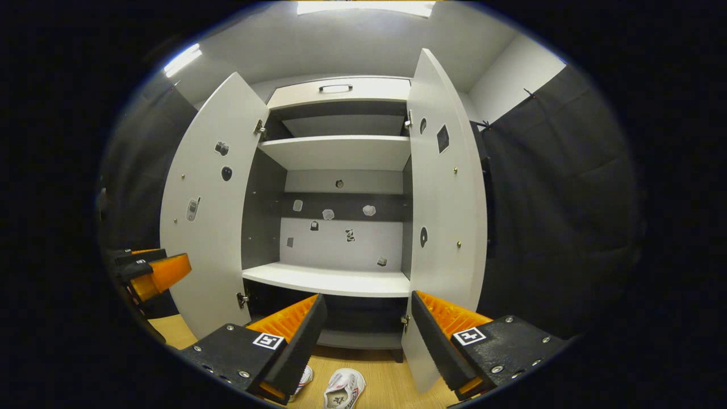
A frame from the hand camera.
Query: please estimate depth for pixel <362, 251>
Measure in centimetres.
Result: 69.5 centimetres.
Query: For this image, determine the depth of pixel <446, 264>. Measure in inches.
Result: 8.4 inches.
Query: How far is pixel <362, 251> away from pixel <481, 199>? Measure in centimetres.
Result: 58.7 centimetres.
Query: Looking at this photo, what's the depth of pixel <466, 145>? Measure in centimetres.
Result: 17.3 centimetres.
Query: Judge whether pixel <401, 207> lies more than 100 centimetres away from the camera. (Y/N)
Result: N.
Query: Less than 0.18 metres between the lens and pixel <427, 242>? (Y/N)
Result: N.
